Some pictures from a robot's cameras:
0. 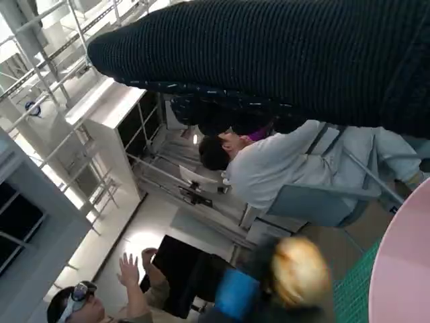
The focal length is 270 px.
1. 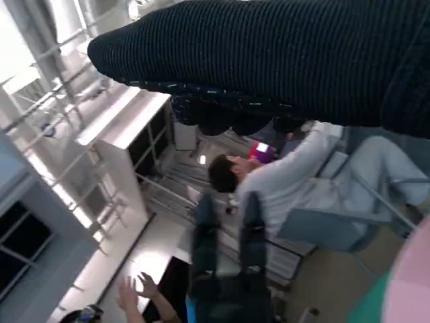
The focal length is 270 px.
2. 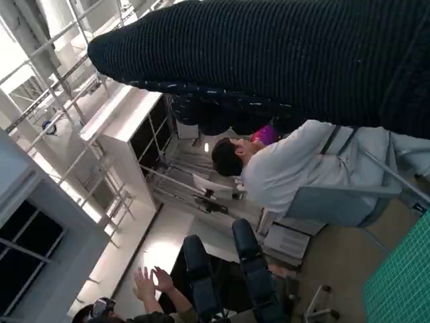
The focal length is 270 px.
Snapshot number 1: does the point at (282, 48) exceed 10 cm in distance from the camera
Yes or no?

No

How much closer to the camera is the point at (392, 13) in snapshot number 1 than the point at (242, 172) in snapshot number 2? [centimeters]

111.6 cm

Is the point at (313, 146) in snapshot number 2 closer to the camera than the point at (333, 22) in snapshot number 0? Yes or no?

No

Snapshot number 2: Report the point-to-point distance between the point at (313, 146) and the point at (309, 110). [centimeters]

96.2 cm

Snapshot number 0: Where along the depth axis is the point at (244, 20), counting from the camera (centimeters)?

7.3 cm

